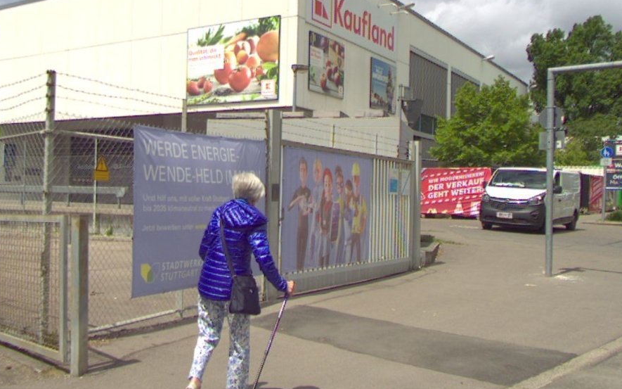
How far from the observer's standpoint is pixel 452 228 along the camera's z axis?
20483 millimetres

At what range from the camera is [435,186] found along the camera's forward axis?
29.8 m

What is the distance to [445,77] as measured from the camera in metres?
47.9

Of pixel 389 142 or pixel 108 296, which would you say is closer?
pixel 108 296

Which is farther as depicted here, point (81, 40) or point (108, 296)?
point (81, 40)

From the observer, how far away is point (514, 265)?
46.9ft

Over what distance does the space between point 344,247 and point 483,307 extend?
232 centimetres

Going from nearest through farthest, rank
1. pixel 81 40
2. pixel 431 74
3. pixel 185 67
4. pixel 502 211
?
pixel 502 211 < pixel 185 67 < pixel 81 40 < pixel 431 74

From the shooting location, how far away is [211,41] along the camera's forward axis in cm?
3212

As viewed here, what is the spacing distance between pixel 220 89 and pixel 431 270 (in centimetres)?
2044

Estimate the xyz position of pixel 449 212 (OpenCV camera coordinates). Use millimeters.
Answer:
(5396, 659, 29581)

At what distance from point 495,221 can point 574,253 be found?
5.79 meters

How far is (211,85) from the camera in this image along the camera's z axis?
32115 millimetres

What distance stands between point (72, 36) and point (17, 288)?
33794mm

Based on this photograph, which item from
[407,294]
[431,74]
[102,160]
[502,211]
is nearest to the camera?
[102,160]

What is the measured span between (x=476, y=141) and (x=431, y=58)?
10236mm

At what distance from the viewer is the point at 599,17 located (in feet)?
234

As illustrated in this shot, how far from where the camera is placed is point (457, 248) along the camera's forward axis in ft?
53.8

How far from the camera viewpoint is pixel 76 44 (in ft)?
119

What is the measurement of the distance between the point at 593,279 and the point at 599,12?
65022mm

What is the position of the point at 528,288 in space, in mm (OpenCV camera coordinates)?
(3168, 1353, 11270)

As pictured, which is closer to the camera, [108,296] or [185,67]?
[108,296]

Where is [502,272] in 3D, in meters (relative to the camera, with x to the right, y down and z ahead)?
(3.31, 1.32, 13.25)
